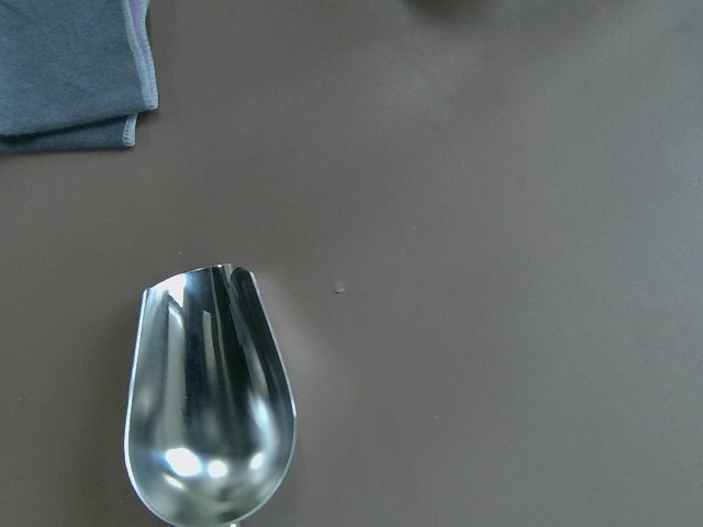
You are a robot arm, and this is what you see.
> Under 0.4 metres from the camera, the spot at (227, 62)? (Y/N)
Y
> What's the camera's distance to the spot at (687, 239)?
0.302 metres
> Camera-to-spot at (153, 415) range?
0.300 metres
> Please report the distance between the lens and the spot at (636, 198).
0.308 metres
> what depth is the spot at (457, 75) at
0.328 metres
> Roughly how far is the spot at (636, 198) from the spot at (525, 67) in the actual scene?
0.107 metres
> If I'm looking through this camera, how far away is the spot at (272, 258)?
0.327 metres
